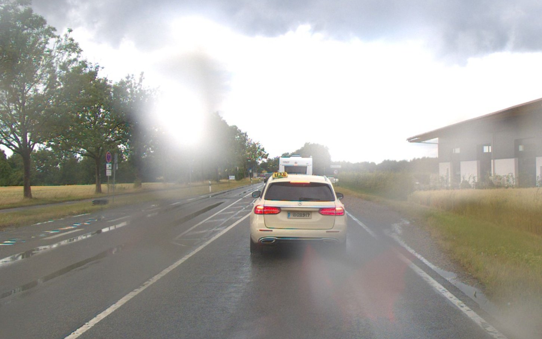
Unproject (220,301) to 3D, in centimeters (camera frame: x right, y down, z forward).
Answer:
(-60, 152, 739)

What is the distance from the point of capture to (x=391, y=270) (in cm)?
949

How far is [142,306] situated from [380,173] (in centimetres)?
5155

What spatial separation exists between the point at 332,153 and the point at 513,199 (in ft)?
194

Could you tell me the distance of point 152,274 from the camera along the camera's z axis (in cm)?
946

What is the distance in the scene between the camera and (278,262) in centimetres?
1051

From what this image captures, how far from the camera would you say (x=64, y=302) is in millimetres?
7562

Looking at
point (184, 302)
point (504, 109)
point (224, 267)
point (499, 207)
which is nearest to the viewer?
point (184, 302)

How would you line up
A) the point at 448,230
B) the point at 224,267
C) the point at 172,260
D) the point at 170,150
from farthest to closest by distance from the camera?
the point at 170,150 > the point at 448,230 > the point at 172,260 > the point at 224,267

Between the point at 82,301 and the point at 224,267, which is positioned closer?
the point at 82,301

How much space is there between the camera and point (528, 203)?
18853mm

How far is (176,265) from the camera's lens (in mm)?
10283

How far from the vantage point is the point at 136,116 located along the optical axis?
5417 centimetres

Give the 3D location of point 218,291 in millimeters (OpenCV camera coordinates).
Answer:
(-691, 1531, 8079)

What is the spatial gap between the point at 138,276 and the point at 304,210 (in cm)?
303

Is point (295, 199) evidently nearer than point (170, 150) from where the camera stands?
Yes

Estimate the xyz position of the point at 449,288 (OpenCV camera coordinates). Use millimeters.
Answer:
(2375, 1509, 7930)

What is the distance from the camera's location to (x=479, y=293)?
300 inches

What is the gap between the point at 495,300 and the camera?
24.3 ft

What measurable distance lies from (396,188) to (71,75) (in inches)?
960

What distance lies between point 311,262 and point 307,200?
1.04 meters

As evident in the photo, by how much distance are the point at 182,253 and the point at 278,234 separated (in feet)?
7.26
